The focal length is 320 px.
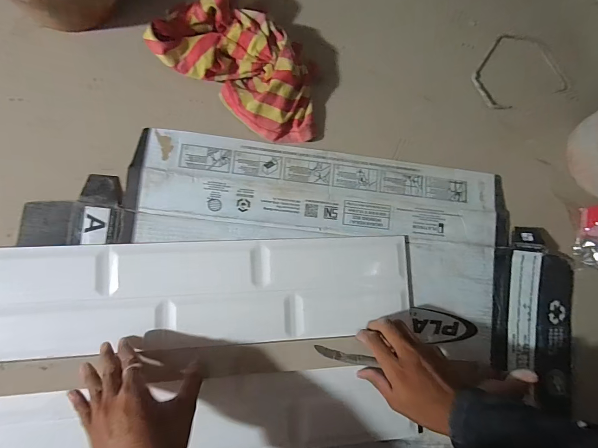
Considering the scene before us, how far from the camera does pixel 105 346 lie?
40.8 cm

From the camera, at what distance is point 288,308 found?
1.545 ft

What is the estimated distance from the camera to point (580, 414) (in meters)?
0.537

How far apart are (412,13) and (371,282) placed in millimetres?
461

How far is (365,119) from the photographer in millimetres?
645

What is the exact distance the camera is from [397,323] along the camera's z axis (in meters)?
0.440

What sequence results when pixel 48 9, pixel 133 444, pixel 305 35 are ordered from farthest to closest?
pixel 305 35, pixel 48 9, pixel 133 444

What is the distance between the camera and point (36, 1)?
1.275ft

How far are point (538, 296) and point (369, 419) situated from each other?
33.7 cm

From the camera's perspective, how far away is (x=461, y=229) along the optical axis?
52.9cm

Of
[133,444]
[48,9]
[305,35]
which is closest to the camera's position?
[133,444]

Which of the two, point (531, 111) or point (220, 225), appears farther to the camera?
point (531, 111)

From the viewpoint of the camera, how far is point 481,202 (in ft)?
1.766

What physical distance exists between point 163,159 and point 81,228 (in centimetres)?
15.0

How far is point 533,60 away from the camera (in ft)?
1.824

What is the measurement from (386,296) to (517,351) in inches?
9.50

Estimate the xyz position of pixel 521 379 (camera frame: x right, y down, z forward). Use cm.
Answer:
(28.2, 19.6, 41.1)

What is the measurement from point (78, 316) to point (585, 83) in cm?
98.4

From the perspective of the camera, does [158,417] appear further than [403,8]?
No

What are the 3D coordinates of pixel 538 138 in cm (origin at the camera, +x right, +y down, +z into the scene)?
(41.8, -14.9, 56.2)

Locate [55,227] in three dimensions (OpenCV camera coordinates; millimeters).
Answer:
(-349, 5, 450)

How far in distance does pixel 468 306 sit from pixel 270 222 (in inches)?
13.85

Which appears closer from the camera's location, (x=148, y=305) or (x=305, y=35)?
(x=148, y=305)
